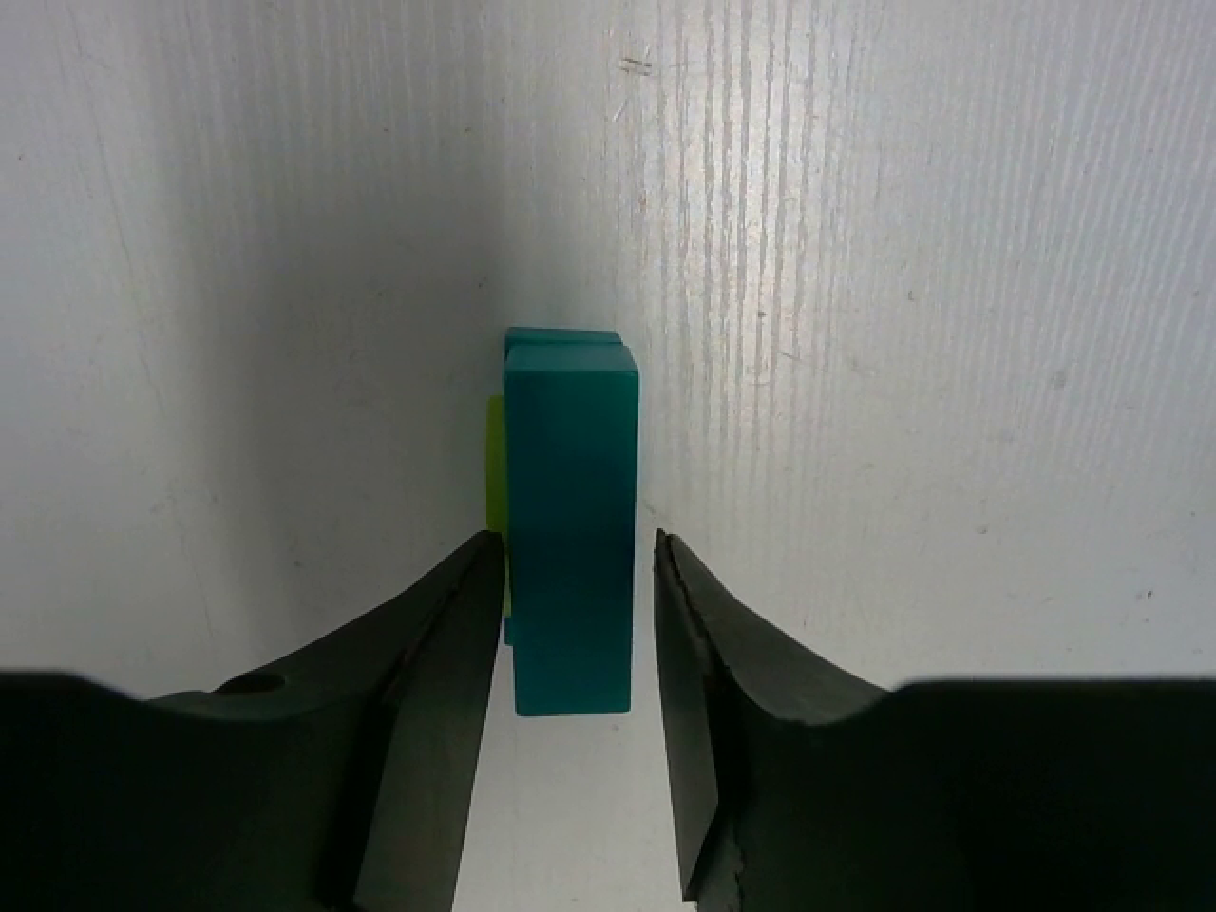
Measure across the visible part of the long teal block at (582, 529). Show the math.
Actual size ≈ 2.4 cm
Opposite edges: (510, 529), (633, 529)
Size in the image = 633 - 510 = 123 px
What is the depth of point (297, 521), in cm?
17.9
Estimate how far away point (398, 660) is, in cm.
8.4
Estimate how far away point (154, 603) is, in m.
0.18
